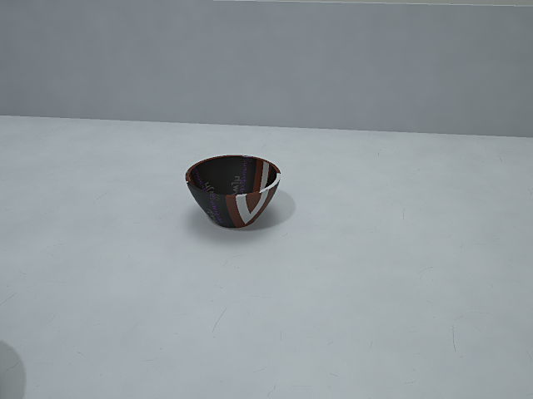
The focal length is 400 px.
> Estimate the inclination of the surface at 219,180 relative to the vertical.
27°
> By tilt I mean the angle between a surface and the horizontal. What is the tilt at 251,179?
64°
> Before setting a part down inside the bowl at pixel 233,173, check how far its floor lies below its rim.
4.6 cm
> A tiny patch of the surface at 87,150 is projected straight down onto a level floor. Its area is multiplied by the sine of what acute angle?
90°
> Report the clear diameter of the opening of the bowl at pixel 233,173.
8.5 cm
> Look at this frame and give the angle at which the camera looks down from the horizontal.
30°
